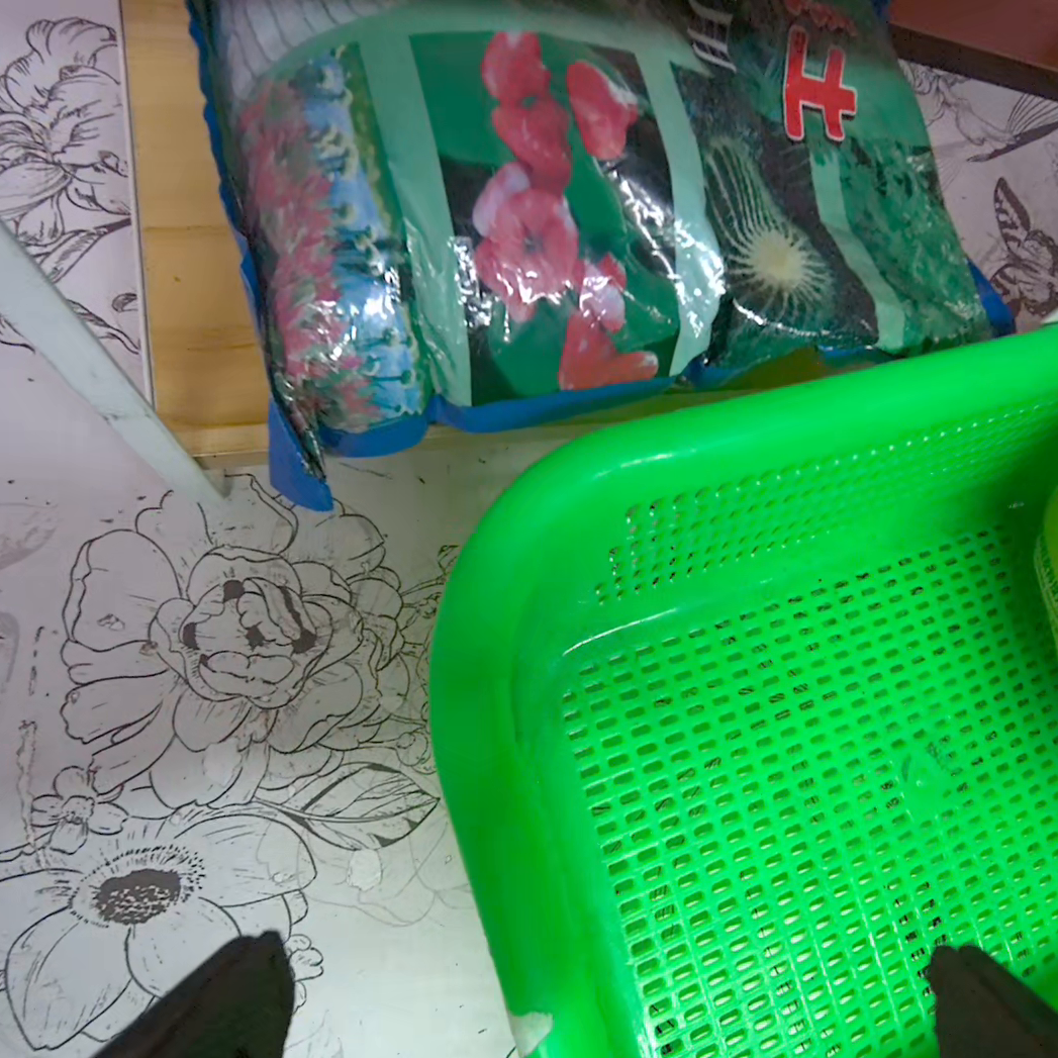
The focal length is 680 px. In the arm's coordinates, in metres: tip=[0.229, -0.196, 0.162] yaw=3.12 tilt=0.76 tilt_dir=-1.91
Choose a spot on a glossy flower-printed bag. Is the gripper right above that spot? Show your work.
Glossy flower-printed bag: pixel (569, 204)
Going straight down, the gripper lands at: (537, 908)
Error right in the image ≈ 0.002 m
Error up in the image ≈ 0.157 m
Image right, in the arm's axes = (cos(yaw), sin(yaw)) = (cos(3.12), sin(3.12)) = (-1.000, 0.022)
Image up, in the arm's axes = (-sin(yaw), cos(yaw)) = (-0.022, -1.000)
Move = error right · image right + error up · image up = 0.002 · (-1.000, 0.022) + 0.157 · (-0.022, -1.000) = (-0.005, -0.157) m
Target = tip + move = (0.229, -0.196) + (-0.005, -0.157) = (0.224, -0.353) m
Distance to move = √((-0.005)² + (-0.157)²) = 0.157 m
Lined up (within 0.02 m)? 0.157 ≥ 0.02, so no
